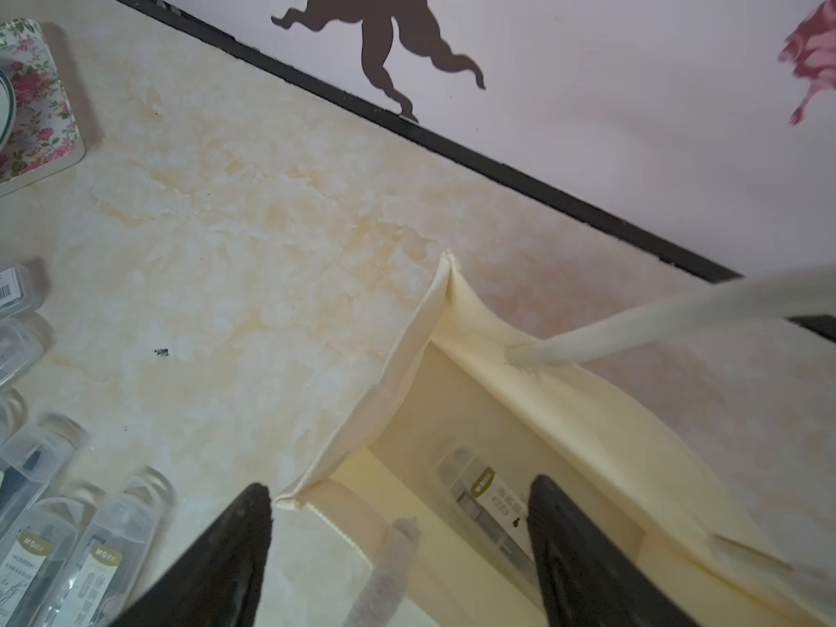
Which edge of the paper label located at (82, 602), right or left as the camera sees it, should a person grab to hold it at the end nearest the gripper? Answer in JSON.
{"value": "right"}

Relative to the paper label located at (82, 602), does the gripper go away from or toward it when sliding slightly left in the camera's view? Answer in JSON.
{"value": "toward"}

